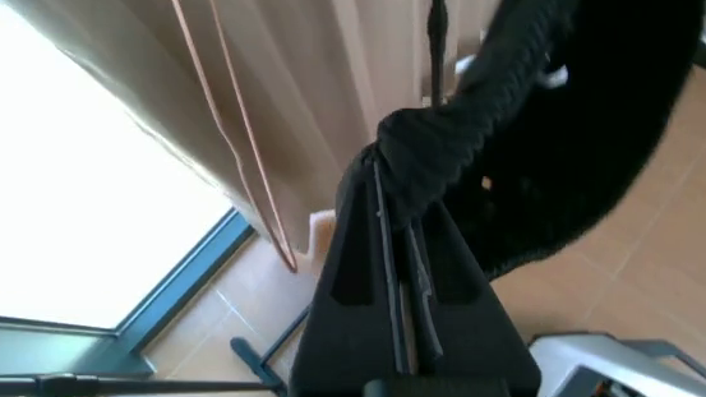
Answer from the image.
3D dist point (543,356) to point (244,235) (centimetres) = 96.5
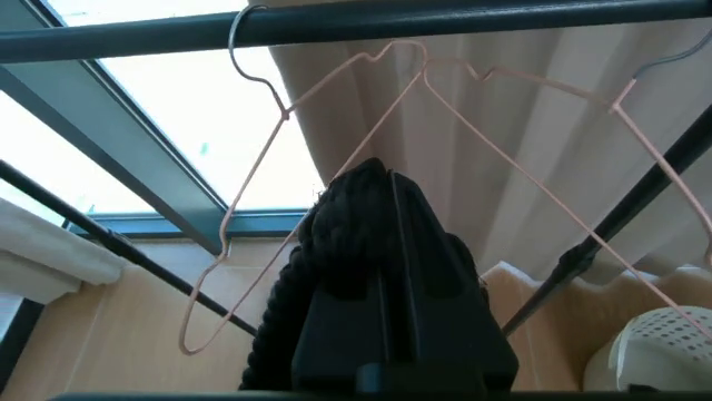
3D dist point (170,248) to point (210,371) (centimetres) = 57.5
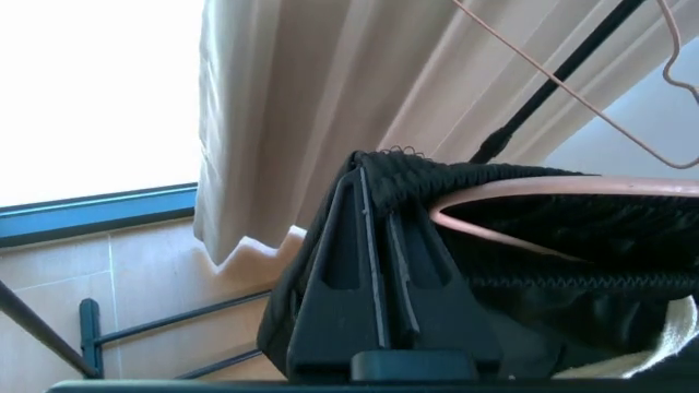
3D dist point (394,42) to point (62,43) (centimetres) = 68.0
